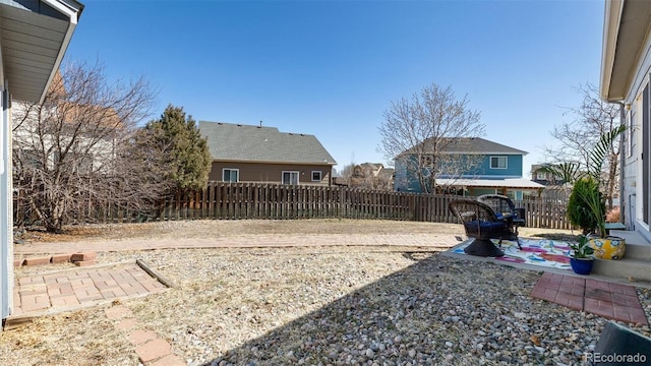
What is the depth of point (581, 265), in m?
3.850
